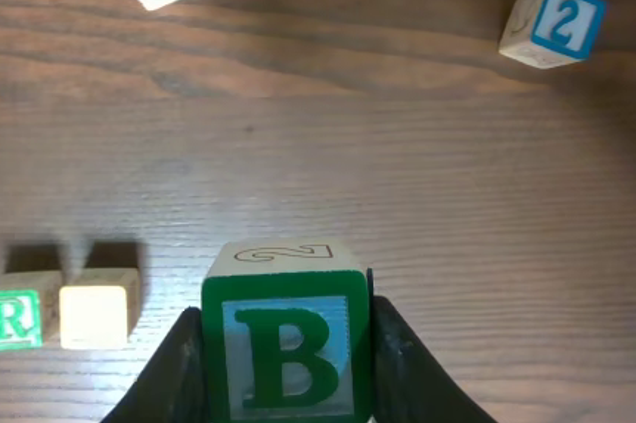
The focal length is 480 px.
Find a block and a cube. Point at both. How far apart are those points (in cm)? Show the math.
Block: pixel (284, 294), depth ~ 8.4 cm
Cube: pixel (552, 27), depth ~ 22.1 cm
Difference across the image ~ 15.5 cm
Depth difference = 22.1 - 8.4 = 13.7 cm
Total distance = sqrt(difference across the image**2 + depth difference**2) = sqrt(15.5**2 + 13.7**2) = 20.7 cm
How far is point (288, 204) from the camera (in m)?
0.251
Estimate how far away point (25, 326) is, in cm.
21.9
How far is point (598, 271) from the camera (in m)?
0.262
